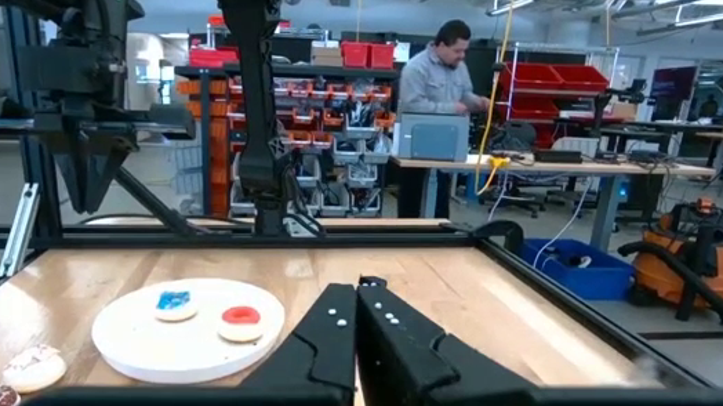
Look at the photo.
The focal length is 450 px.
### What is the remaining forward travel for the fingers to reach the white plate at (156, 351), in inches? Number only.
10.1

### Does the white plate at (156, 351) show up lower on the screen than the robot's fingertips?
yes

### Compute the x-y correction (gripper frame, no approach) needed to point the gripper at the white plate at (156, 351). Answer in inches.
left: 6.2, then down: 8.4

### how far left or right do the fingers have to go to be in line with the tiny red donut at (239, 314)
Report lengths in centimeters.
left: 8.6

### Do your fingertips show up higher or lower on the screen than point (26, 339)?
higher

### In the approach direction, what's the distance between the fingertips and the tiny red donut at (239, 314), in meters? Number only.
0.310

